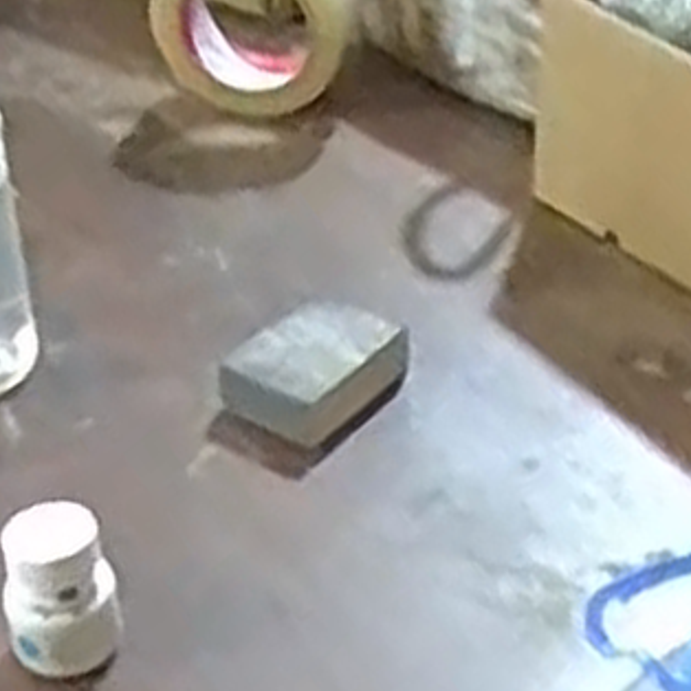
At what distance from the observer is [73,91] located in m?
0.989

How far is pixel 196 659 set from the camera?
647 millimetres

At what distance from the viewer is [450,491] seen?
0.700m

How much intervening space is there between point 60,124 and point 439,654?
0.451 meters

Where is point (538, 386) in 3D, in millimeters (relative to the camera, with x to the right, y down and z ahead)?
(82, 17, 742)

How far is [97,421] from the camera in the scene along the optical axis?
73.8 centimetres

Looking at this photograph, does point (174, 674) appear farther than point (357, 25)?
No

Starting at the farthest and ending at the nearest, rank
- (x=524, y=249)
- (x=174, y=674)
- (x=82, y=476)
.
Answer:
1. (x=524, y=249)
2. (x=82, y=476)
3. (x=174, y=674)

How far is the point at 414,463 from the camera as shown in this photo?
0.715m

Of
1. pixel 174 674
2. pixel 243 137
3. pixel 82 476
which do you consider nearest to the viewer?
pixel 174 674

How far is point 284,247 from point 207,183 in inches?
4.12

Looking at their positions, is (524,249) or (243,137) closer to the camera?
(524,249)

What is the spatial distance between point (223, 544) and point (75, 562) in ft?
0.300

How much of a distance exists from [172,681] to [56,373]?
0.182 meters

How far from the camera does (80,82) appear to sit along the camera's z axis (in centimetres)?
99.7

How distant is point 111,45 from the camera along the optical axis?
3.486ft

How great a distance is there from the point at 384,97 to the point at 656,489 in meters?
0.327

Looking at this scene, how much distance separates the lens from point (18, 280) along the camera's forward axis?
2.487 feet

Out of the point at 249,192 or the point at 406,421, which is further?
the point at 249,192

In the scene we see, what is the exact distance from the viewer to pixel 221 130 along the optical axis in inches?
36.61

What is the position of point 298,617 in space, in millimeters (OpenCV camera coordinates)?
(-18, 102, 661)

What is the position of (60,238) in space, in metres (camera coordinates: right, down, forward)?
(-0.141, -0.053, 0.850)

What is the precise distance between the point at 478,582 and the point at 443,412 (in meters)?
0.092
